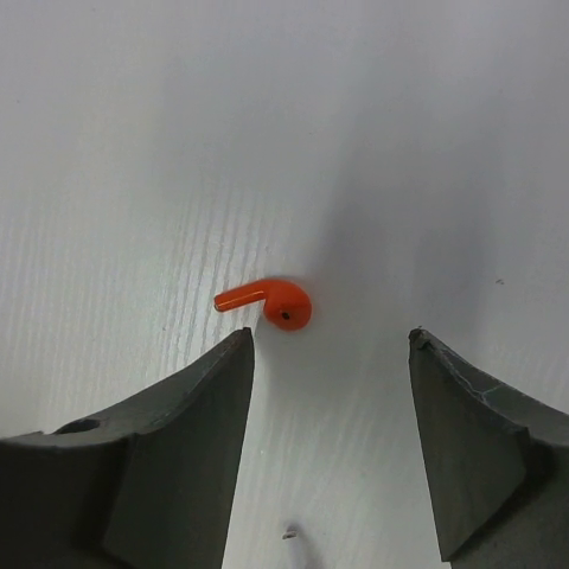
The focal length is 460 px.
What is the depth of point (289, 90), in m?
0.147
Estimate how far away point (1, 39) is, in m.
0.150
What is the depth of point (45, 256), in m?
0.161
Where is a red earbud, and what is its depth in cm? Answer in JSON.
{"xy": [287, 308], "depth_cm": 14.7}
